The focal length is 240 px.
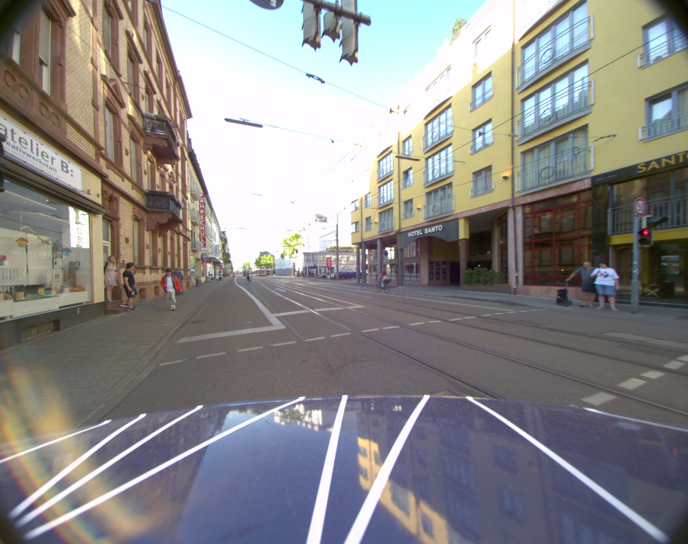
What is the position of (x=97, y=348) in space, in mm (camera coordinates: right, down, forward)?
(-5305, 1584, 5159)

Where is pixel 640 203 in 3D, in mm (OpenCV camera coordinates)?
(9596, -2312, 7848)

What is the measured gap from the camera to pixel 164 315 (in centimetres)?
924

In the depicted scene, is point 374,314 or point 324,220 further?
point 324,220

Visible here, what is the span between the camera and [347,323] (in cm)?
752

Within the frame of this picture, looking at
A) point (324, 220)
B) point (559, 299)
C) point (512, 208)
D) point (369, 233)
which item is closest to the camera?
point (559, 299)

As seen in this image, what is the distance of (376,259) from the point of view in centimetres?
3160

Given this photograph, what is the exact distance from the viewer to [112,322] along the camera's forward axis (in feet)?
24.9

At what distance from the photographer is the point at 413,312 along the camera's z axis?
948 centimetres

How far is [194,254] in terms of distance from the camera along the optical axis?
26341mm

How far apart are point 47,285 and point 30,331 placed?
1.69 m

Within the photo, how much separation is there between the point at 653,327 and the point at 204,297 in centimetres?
2015

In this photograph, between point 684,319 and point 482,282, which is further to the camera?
point 482,282

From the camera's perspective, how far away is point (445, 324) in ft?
24.2

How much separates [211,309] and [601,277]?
16021 mm

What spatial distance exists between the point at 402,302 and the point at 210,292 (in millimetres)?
15734

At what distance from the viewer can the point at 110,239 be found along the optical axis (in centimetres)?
898

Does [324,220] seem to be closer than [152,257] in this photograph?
No

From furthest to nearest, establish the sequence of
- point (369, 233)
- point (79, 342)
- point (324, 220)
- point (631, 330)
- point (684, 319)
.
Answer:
point (324, 220) → point (369, 233) → point (684, 319) → point (631, 330) → point (79, 342)

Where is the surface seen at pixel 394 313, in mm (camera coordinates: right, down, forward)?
(1886, 1487, 9233)

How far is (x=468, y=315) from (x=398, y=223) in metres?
15.0

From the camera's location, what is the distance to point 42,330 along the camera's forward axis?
18.1 feet

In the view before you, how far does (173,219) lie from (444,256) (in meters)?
22.1
